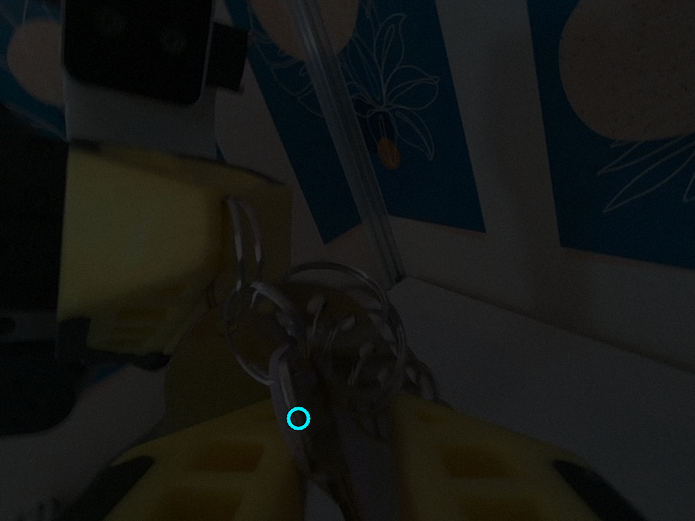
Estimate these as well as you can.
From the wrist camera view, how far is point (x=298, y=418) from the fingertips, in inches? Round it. 1 in, roughly.
